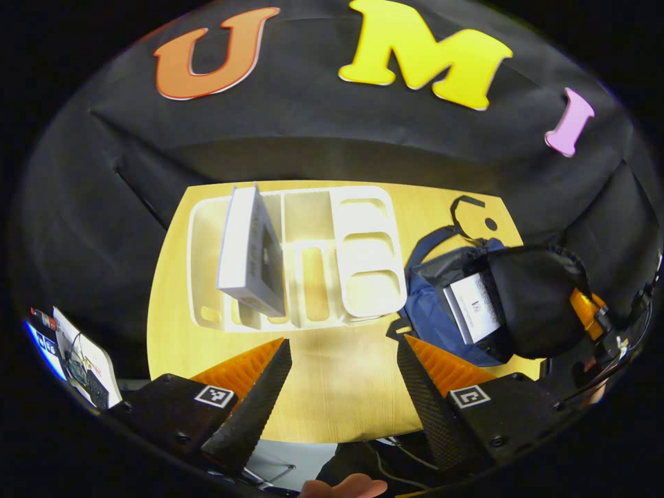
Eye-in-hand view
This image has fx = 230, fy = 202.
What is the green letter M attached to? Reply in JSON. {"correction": "The letter M is yellow, not green", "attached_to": "black backdrop"}
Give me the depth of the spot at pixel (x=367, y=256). about 32.5 centimetres
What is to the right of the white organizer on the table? A blue and black backpack
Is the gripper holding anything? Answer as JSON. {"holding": null}
